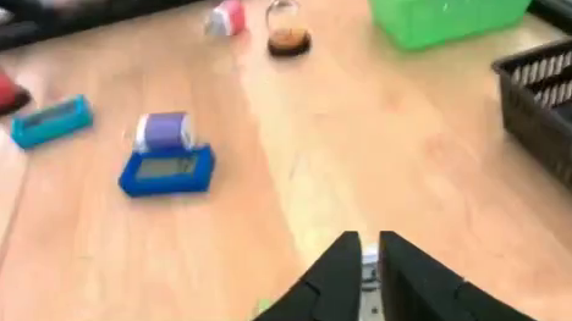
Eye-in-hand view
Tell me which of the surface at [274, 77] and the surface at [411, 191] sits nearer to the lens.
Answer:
the surface at [411, 191]
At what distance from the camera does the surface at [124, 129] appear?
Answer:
14.6 inches
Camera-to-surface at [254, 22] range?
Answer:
19.0 inches
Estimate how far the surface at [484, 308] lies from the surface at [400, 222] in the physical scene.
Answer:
7.4 inches
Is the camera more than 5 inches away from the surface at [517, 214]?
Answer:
yes
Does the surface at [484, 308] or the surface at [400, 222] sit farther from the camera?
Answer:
the surface at [400, 222]
